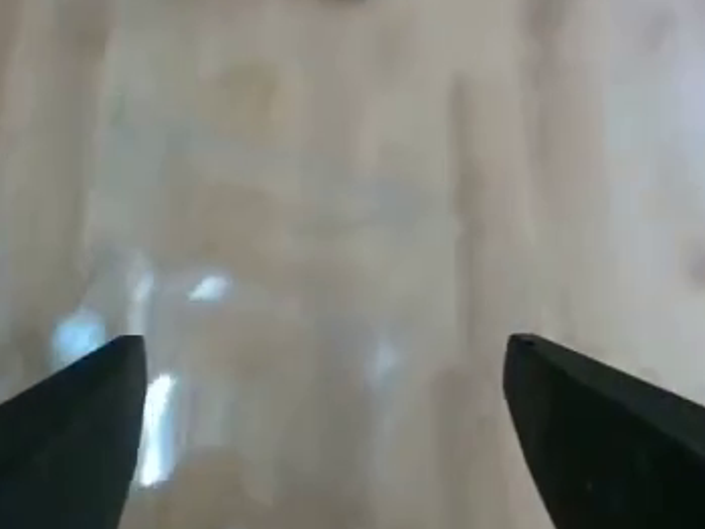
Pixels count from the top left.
Determine whether point column 679, row 509 is positioned farther from the camera than point column 366, row 324. Return a boolean. -> False
Camera distance of point column 53, row 51? [centimetres] Round it. Don't use digits. -> Thirty-one centimetres
From the camera, how far is point column 346, row 144? [centimetres] Round it. Don't use digits. -> Thirty-three centimetres
From where the camera sits, does point column 112, row 311 lie nearer than point column 584, row 196? Return a boolean. -> True
Let me know whether point column 207, row 483 is farther from the camera than 52 centimetres. Return a boolean. -> False
